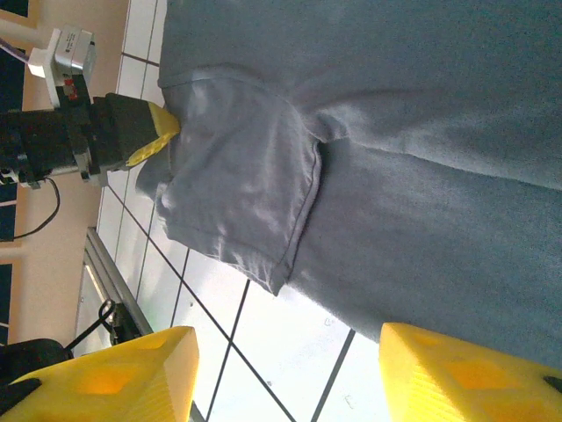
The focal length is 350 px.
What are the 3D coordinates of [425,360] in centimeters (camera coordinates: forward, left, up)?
(6.9, -2.9, -2.9)

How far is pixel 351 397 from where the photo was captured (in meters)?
0.208

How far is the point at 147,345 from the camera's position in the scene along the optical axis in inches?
3.11

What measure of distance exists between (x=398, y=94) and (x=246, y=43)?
6.30 inches

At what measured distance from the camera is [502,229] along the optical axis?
0.485 ft

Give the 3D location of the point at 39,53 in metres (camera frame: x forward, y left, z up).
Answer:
(0.297, 0.208, 0.140)

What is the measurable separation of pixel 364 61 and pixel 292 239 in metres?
0.119

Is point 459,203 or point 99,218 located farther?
point 99,218

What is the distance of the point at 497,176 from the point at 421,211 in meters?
0.038

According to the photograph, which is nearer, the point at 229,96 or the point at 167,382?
the point at 167,382

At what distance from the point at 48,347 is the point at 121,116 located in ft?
0.904

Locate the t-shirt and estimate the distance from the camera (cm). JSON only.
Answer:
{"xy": [412, 115], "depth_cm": 16.5}

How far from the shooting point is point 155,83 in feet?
1.378

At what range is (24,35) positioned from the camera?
18.87 inches

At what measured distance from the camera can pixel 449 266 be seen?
16.3cm

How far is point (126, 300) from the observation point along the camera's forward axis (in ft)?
1.584

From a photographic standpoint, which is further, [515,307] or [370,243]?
[370,243]

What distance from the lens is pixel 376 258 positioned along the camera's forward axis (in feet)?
0.629
